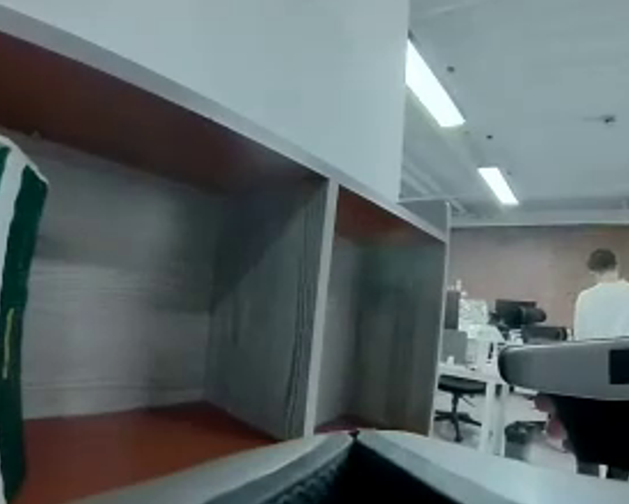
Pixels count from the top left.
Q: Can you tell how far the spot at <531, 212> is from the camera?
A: ~429.1 centimeters.
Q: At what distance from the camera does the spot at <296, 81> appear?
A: ~42.6 centimeters.
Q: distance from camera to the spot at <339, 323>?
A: ~48.3 centimeters.
